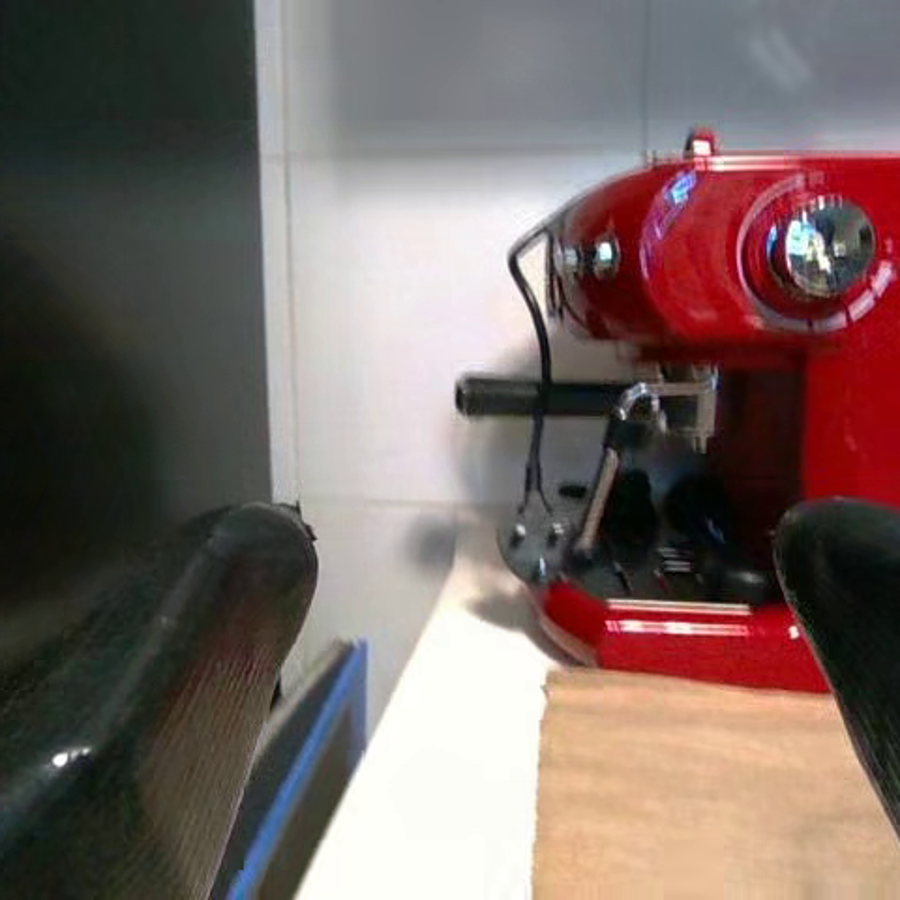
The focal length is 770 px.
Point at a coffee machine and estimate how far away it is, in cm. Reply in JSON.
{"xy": [831, 317], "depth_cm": 37.5}
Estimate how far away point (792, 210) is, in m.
0.37
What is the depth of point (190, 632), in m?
0.07
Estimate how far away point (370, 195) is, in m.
0.60
